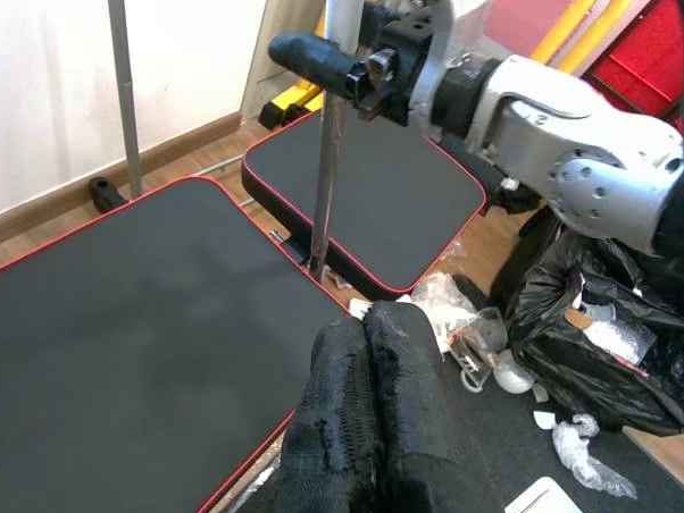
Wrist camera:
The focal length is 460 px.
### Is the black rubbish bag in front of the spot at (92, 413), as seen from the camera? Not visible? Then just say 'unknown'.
Nope

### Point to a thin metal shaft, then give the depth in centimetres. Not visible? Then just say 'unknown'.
(327, 175), 43.0 cm

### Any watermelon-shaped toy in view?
Nope

